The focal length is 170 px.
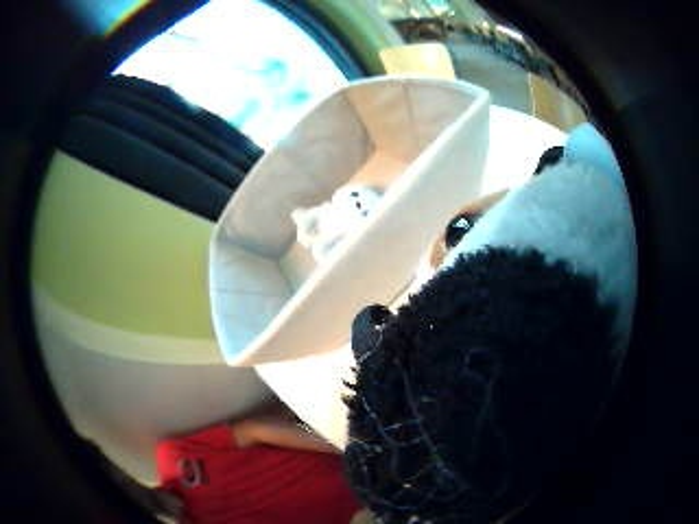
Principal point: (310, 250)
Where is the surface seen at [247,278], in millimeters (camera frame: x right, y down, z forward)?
(-102, 46, 267)

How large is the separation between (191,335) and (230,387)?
0.584 ft

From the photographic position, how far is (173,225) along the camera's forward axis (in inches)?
13.64

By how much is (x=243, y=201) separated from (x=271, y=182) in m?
0.058

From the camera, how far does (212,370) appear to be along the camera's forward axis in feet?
1.019

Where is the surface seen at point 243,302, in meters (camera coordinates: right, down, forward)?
(-0.094, 0.073, 0.223)

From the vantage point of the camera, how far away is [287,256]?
354 mm

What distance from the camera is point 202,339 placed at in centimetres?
39.7

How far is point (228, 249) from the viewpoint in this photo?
0.950 ft

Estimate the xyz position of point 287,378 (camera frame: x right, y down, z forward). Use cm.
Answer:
(-4.5, 25.3, 28.1)

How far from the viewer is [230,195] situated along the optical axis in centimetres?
53.0

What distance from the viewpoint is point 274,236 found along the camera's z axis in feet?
1.069

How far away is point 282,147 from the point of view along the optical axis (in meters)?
0.244

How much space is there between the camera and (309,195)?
305 millimetres

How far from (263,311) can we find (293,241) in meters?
0.163

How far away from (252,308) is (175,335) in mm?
336
